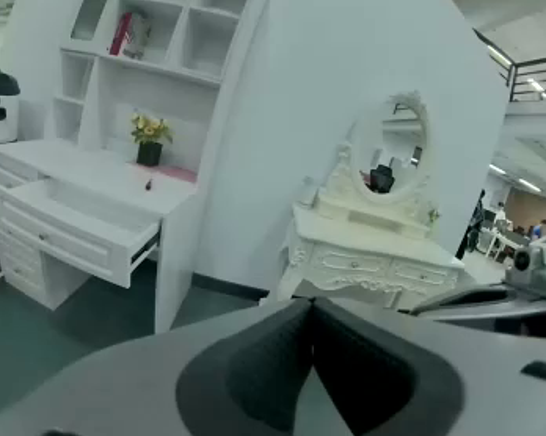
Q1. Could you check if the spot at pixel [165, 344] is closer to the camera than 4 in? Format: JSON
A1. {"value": true}

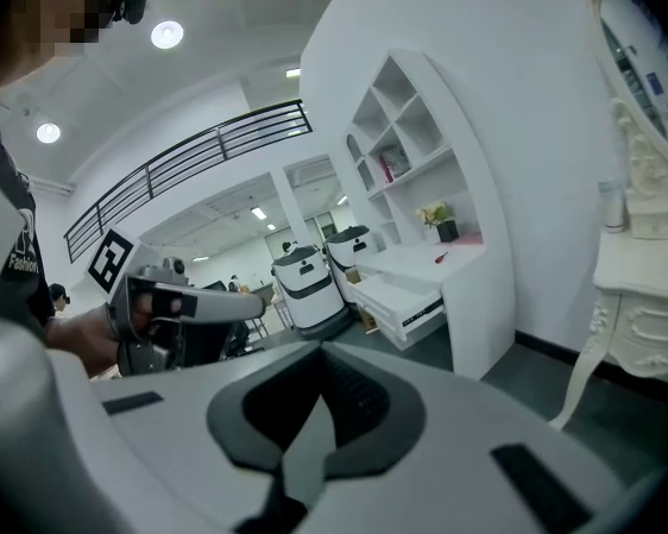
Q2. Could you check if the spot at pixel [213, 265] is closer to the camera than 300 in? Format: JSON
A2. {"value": true}

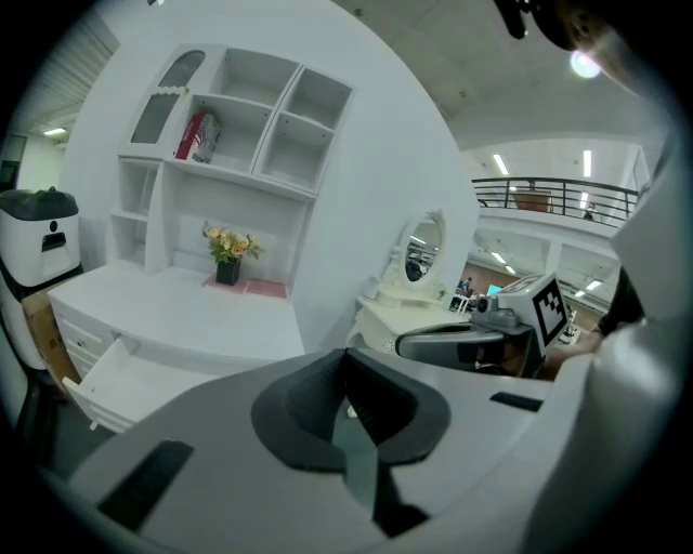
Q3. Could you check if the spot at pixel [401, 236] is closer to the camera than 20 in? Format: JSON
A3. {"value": false}

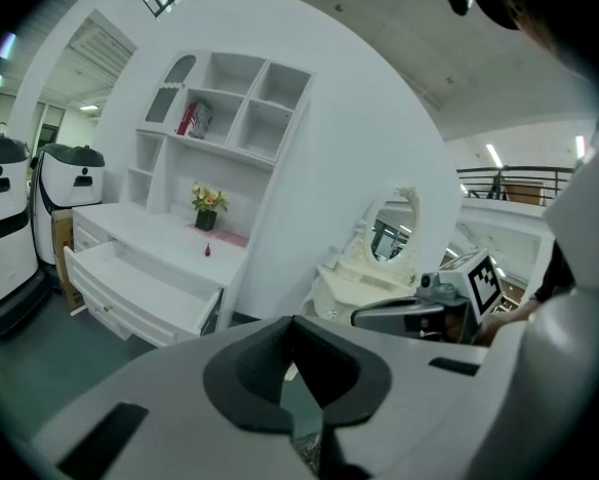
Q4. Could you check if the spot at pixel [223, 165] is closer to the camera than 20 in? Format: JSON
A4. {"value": false}

